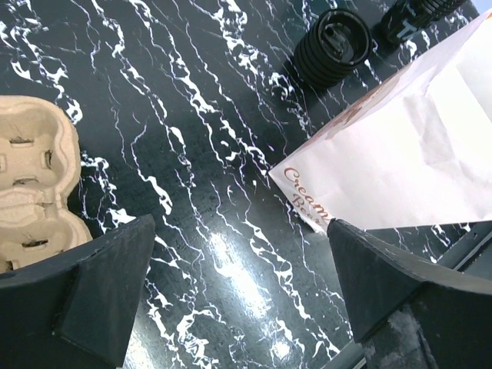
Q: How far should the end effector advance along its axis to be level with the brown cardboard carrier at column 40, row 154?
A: 0.148 meters
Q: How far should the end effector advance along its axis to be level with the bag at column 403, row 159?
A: 0.090 meters
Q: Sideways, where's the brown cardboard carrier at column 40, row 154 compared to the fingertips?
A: 0.219 meters to the left
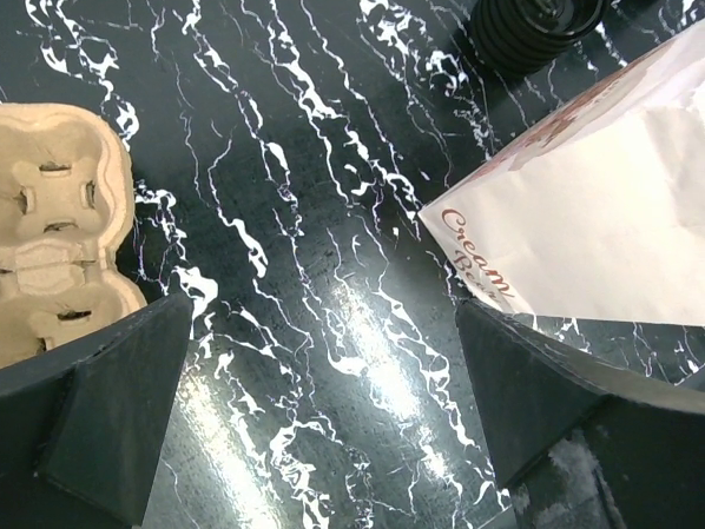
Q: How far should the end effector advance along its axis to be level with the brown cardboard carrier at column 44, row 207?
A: 0.152 meters
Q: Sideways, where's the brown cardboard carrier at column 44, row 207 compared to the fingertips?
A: 0.207 meters to the left
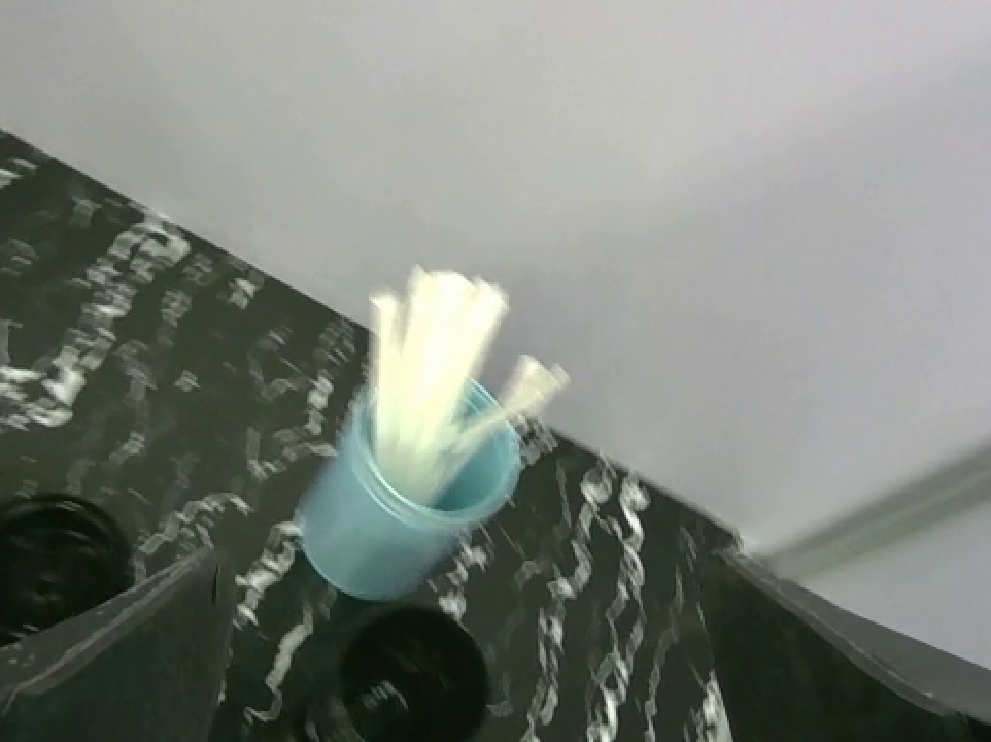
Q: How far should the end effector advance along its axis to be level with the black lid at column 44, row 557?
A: 0.175 meters
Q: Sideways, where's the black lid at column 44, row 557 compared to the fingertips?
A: 0.246 meters to the left
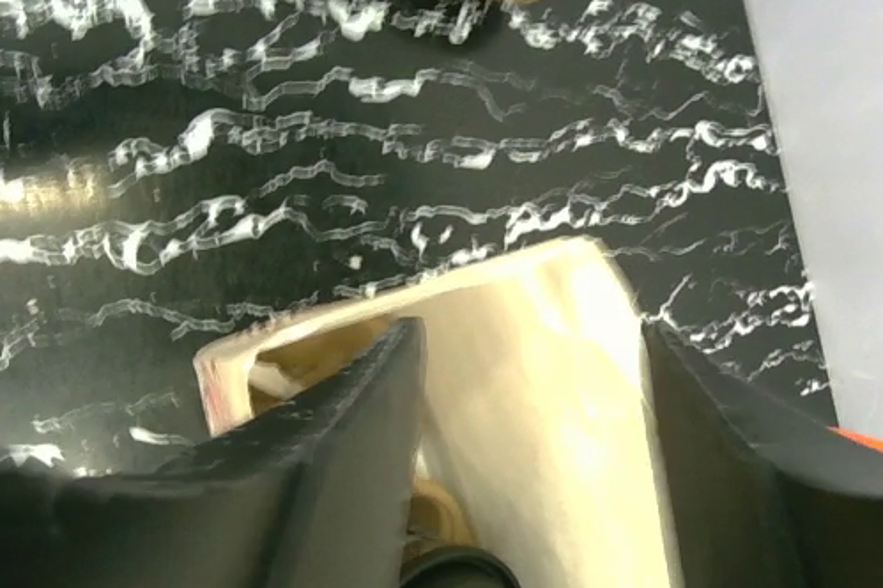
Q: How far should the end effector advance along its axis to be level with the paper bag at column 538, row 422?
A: 0.055 meters
